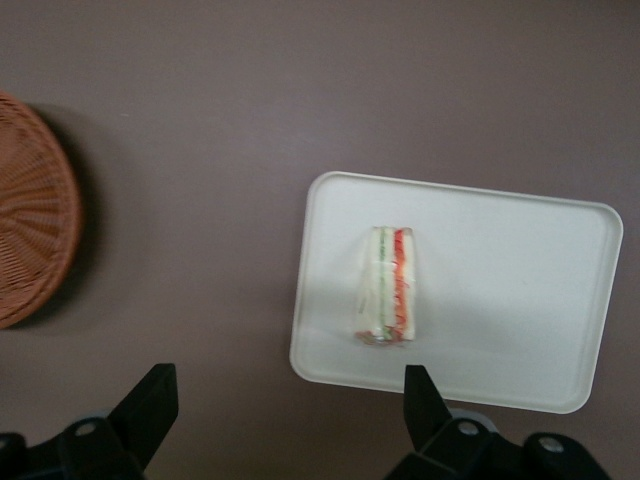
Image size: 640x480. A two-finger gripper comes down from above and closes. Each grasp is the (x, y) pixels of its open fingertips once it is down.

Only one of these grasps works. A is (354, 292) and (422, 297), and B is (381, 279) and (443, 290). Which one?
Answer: A

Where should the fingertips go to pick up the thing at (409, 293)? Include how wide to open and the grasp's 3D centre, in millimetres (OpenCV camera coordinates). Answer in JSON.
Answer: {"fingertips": [[358, 290], [419, 295]], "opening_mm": 73, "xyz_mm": [79, 57, 463]}

